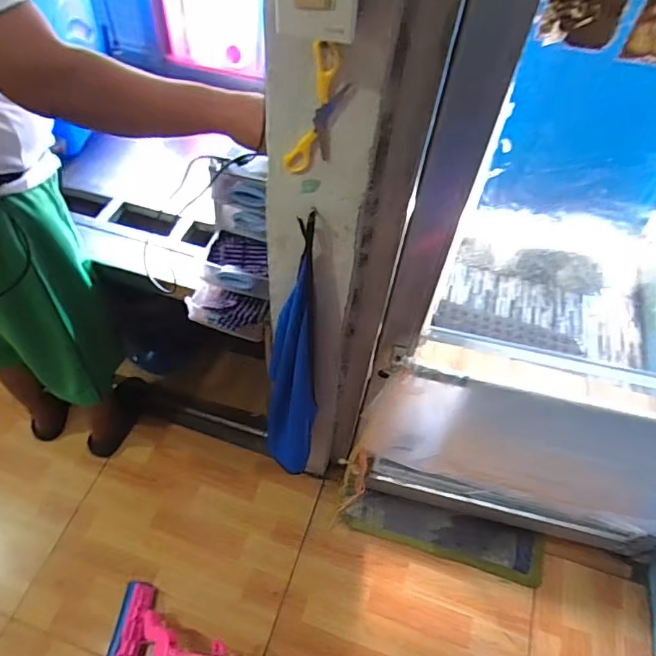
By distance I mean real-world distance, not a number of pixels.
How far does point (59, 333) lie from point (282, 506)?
0.766 m

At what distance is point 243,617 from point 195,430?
1.938 ft

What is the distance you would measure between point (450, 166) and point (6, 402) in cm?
161.7

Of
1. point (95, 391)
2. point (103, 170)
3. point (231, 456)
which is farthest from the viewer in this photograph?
point (231, 456)

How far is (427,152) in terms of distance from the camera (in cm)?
61.3

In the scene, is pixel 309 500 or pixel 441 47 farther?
pixel 309 500

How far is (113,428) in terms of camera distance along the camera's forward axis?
146.1cm

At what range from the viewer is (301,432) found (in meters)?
1.037

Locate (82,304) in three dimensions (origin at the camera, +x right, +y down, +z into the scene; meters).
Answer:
(-0.521, -0.046, 1.039)

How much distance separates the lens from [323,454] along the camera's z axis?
142.2 centimetres

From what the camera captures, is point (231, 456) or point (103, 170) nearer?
point (103, 170)

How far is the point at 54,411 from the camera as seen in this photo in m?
1.502

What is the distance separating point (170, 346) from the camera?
178.0 centimetres

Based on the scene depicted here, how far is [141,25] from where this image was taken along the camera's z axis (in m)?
1.507

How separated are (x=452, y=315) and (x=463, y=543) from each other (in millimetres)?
841

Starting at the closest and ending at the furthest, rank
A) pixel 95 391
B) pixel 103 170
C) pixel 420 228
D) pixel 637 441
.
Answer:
1. pixel 420 228
2. pixel 637 441
3. pixel 95 391
4. pixel 103 170

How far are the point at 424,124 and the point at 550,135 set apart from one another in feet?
0.460

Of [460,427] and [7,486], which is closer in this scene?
[460,427]

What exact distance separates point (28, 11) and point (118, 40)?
1.042 m

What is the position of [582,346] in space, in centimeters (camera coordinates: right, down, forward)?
(96.3, 7.7, 194.6)

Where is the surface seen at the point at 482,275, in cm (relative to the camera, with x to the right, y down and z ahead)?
(62.6, -20.5, 210.0)

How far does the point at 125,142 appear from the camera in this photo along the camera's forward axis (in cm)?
135.4

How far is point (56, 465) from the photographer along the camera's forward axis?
145.8 centimetres
